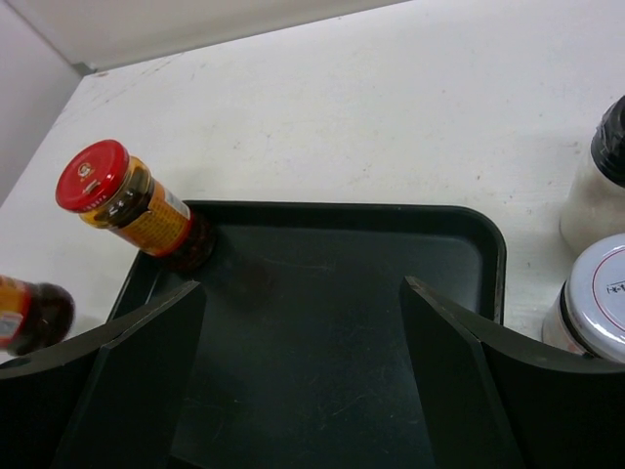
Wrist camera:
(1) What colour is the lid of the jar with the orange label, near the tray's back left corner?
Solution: Red
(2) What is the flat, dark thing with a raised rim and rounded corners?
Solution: A serving tray
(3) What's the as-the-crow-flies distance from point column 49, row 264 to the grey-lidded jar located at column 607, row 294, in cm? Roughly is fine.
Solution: 56
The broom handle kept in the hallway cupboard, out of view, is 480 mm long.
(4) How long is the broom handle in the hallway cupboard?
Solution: The broom handle is 480 mm long.
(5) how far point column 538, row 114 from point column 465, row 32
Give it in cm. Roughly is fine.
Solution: 14
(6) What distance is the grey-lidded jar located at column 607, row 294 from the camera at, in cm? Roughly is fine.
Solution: 17
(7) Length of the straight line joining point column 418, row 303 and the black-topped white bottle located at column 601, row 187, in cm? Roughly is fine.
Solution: 16
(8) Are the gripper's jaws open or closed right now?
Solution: They are open
